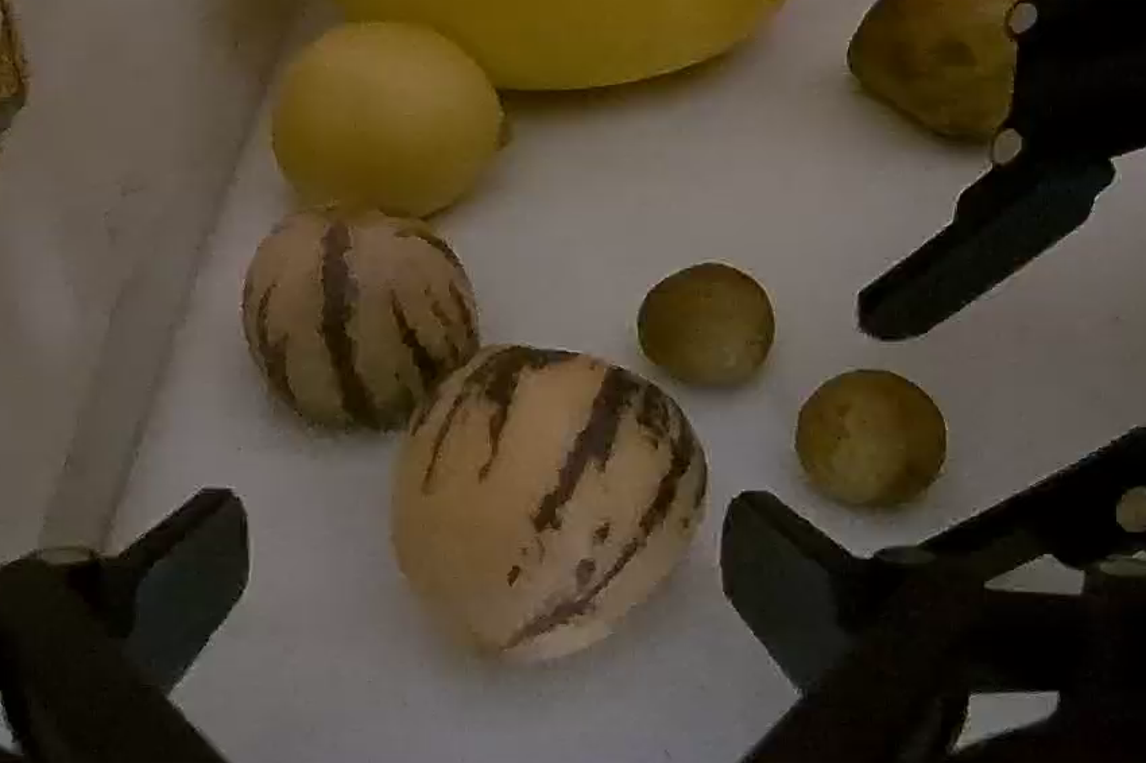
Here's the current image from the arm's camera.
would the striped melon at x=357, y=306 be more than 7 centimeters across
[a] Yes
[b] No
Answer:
[b] No
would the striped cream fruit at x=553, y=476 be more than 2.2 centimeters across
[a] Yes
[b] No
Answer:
[a] Yes
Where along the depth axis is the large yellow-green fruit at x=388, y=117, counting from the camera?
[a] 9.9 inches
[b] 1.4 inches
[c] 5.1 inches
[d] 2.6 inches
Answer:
[a] 9.9 inches
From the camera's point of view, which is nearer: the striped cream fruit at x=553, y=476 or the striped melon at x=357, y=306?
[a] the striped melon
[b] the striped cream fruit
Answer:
[b] the striped cream fruit
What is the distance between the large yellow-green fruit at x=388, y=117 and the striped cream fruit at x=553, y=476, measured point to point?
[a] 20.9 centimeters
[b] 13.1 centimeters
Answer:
[b] 13.1 centimeters
